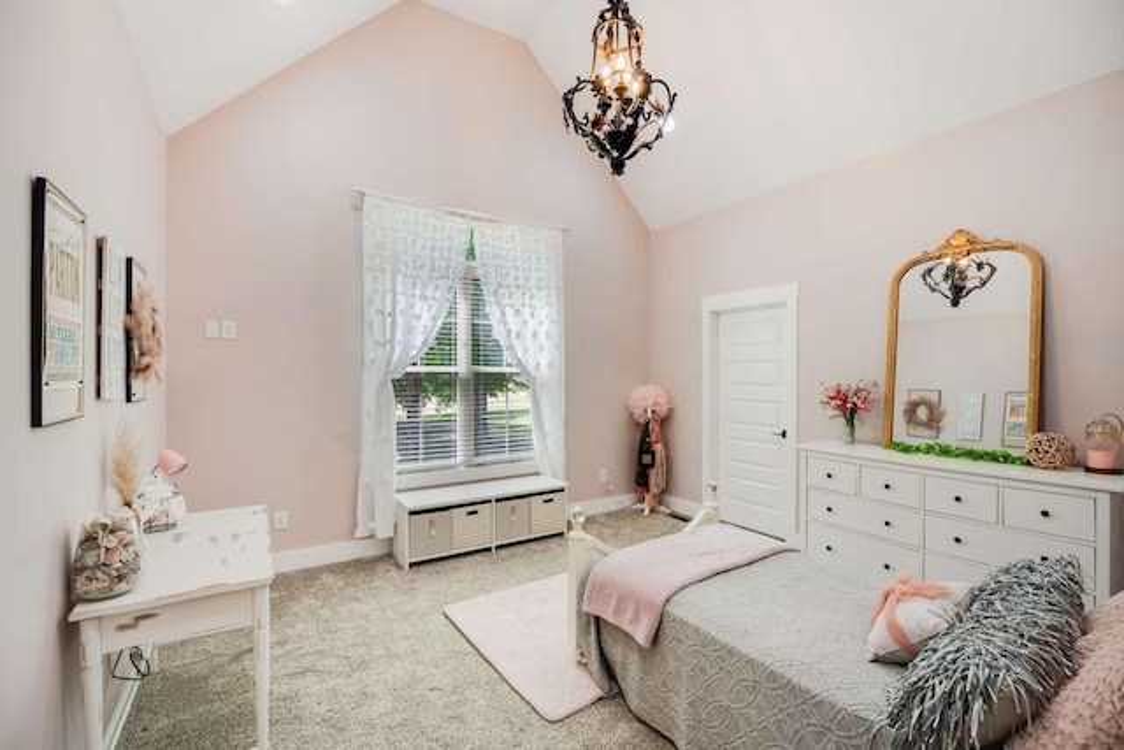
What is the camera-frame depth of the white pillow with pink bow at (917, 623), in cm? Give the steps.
Opposite edges: (867, 658), (970, 584)
True size across the view ≈ 34.8 cm
Size in pixels = √((970 − 867)² + (658 − 584)²) = 127 px
Focal length ≈ 510 px
Depth = focal length × true size / size in pixels = 510 × 34.8 / 127 = 139.7 cm
